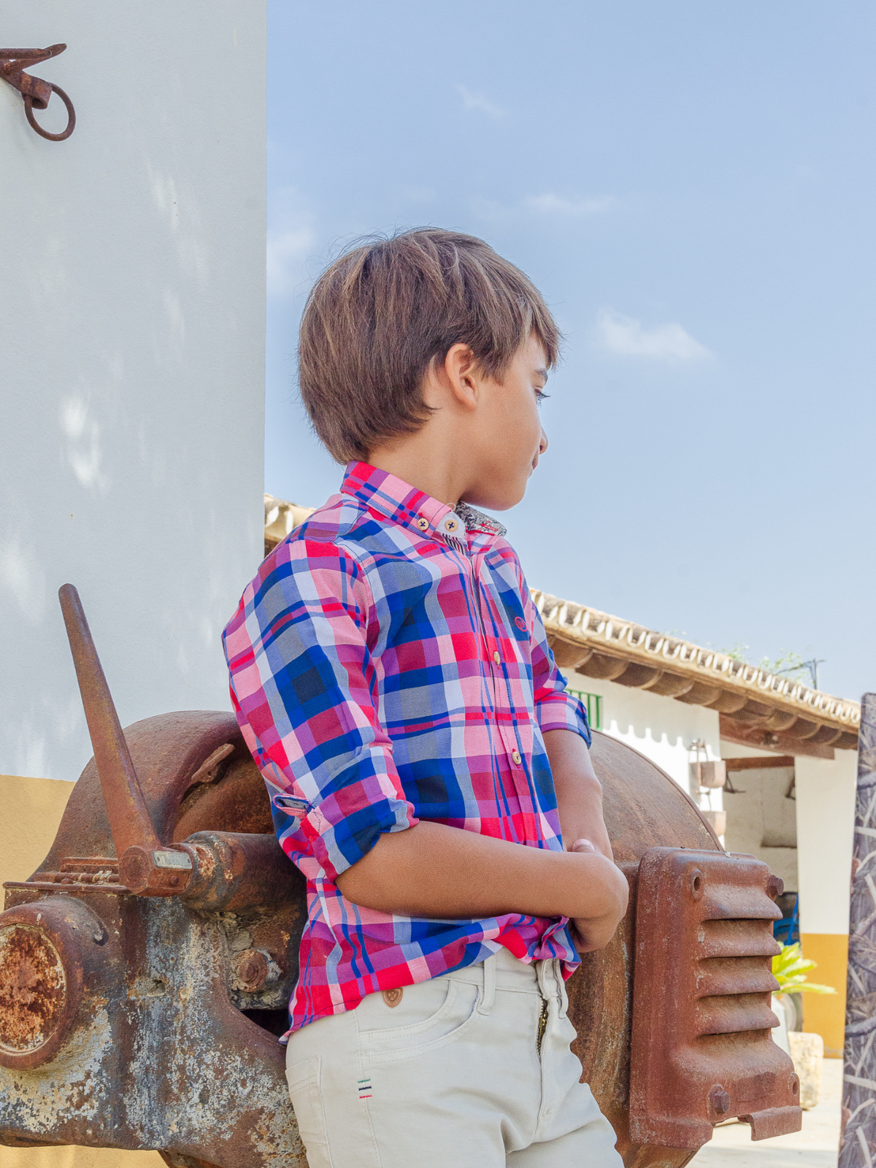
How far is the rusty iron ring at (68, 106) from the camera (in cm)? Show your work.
Endpoints: (52, 83), (52, 141)
Physical size ~ 14.4 cm
Apparent size = 141 - 83 = 58 px
Focal length ~ 1190 px
Depth = focal length * physical size / apparent size = 1190 * 14.4 / 58 = 295.4 cm
